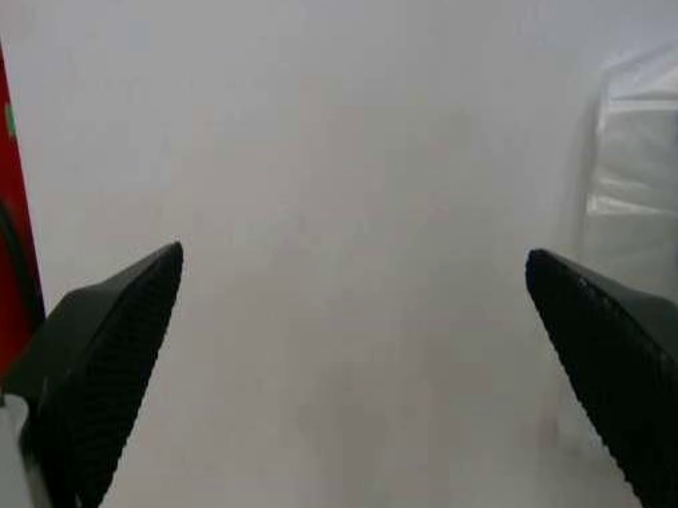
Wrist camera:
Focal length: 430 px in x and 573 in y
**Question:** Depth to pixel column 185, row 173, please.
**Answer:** 50 cm.

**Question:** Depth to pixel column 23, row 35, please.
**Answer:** 47 cm.

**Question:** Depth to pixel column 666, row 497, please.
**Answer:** 8 cm.

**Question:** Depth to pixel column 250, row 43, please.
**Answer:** 46 cm.

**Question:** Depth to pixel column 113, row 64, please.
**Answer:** 47 cm.

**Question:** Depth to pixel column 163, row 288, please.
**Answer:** 11 cm.

